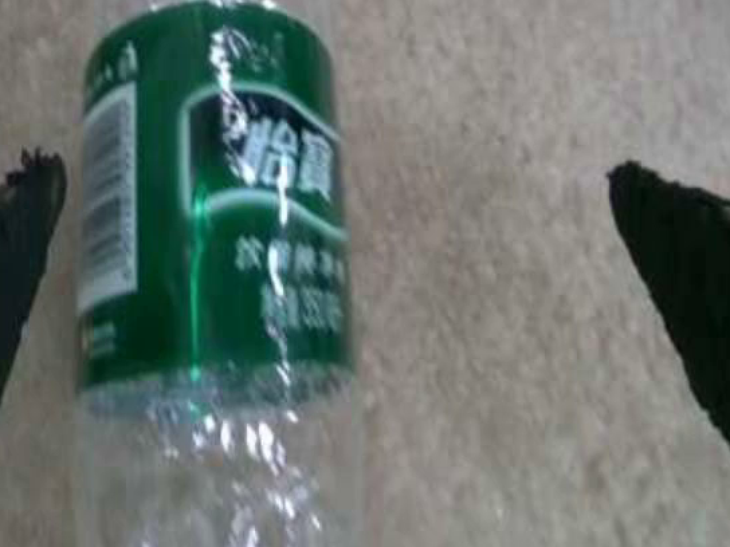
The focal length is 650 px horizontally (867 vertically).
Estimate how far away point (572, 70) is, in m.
0.225
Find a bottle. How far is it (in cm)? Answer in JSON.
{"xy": [218, 400], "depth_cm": 10.9}
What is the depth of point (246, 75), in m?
0.124
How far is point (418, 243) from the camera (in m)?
0.196
